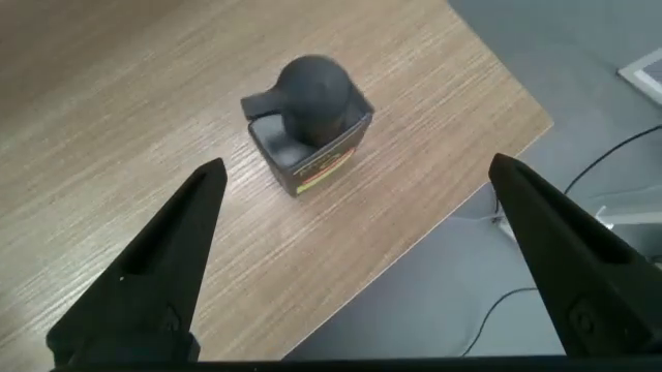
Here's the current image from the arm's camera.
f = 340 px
**Seen from the camera, which is farther off, the spot at pixel (x=228, y=21) or the spot at pixel (x=588, y=224)?**
the spot at pixel (x=228, y=21)

**Tell me the distance from the viewpoint to the spot at pixel (x=184, y=306).**
86 millimeters

**I want to know how far the spot at pixel (x=284, y=224) is from the camera.**
269 millimeters

**Distance, the spot at pixel (x=228, y=21) to the spot at pixel (x=300, y=265)?**
223 millimeters

**What's the as-the-crow-flies distance from the spot at pixel (x=228, y=150) to the spot at pixel (x=588, y=224)?**
246 millimeters

**What's the distance between the spot at pixel (x=284, y=224) and the spot at pixel (x=383, y=251)?**
81 millimeters

**Let me know the depth of the spot at pixel (x=383, y=251).**
268 millimeters

